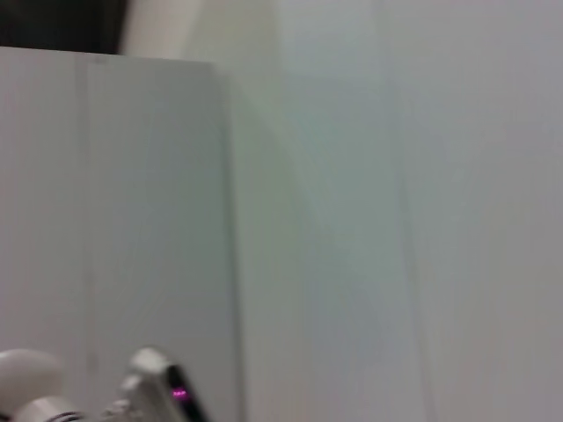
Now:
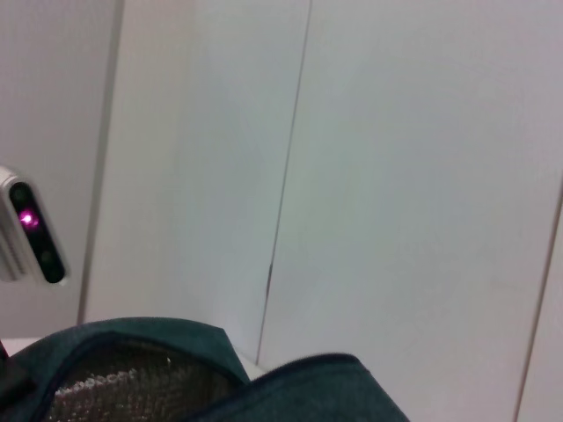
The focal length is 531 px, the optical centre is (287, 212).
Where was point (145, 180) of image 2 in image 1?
[283, 350]
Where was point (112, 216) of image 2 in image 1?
[259, 390]
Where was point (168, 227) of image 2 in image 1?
[314, 399]
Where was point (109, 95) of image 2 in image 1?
[238, 269]
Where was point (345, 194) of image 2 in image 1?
[497, 351]
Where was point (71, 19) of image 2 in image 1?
[196, 211]
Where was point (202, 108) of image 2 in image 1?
[323, 271]
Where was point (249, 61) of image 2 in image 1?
[358, 220]
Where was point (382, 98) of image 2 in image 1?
[508, 239]
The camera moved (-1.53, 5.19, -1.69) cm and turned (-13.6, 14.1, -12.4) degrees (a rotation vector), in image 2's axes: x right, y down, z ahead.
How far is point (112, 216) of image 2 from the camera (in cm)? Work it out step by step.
Same point in image 1: (259, 390)
Lens distortion: small
With the camera's turn undone = (259, 390) rotated by (13.6, -14.1, 12.4) degrees = (104, 239)
Parallax in y = 239 − 216 = 23 px
Pixels from centre = 239 − 212 = 27 px
Depth = (focal length × move down − pixels from centre × move ahead) ÷ parallax = (531 × 5.19 − 27 × (-1.69)) ÷ 23 = (2755.89 − (-45.63)) ÷ 23 = 2801.52 ÷ 23 = 121.8 cm
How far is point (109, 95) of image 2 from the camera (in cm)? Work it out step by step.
Same point in image 1: (238, 269)
Lens distortion: small
With the camera's turn undone = (238, 269) rotated by (13.6, -14.1, 12.4) degrees = (102, 115)
Parallax in y = 115 − 95 = 20 px
Pixels from centre = 115 − 212 = -97 px
Depth = (focal length × move down − pixels from centre × move ahead) ÷ parallax = (531 × 5.19 − (-97) × (-1.69)) ÷ 20 = (2755.89 − 163.93) ÷ 20 = 2591.96 ÷ 20 = 129.6 cm
